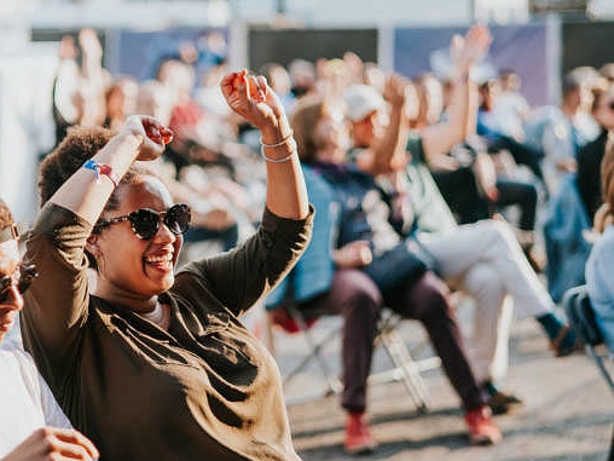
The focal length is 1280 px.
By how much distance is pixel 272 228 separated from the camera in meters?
3.51

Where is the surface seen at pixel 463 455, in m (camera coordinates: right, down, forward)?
(0.72, 1.04, 6.00)

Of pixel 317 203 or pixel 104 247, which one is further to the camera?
pixel 317 203

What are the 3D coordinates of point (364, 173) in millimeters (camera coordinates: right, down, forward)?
(295, -294, 6701)

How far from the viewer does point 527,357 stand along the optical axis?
799 centimetres

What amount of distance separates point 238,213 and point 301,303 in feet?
6.10

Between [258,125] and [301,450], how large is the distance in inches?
116

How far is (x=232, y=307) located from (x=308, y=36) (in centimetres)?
1702

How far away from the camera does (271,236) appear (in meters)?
3.50

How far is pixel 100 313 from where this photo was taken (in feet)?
9.80

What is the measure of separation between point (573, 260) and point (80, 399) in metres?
5.38

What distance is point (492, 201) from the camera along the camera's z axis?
10.4 m

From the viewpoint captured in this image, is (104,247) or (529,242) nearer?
(104,247)

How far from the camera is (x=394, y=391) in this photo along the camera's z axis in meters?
7.22

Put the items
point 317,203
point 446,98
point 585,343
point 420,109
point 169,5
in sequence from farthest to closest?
point 169,5, point 446,98, point 420,109, point 317,203, point 585,343

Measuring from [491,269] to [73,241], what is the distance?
4.24 m

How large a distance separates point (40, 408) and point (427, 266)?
401 centimetres

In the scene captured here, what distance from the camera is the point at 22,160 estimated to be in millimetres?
10430

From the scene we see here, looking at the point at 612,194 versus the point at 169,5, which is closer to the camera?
the point at 612,194

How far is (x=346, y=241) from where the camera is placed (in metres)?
6.57

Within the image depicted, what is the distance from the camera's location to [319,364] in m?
7.40

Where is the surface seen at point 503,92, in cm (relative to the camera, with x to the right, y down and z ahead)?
(230, -162, 1537)

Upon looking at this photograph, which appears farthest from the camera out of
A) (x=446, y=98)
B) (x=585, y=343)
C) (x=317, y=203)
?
(x=446, y=98)
